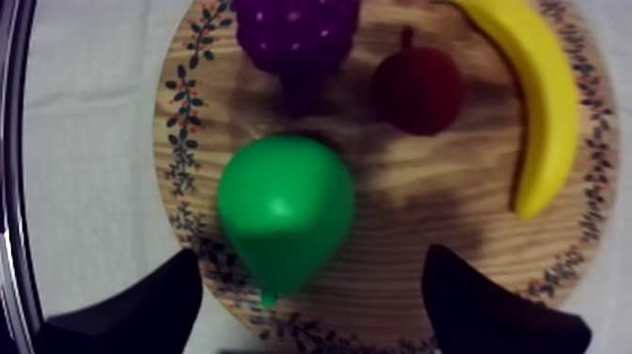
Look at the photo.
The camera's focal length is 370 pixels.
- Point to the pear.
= x=285, y=209
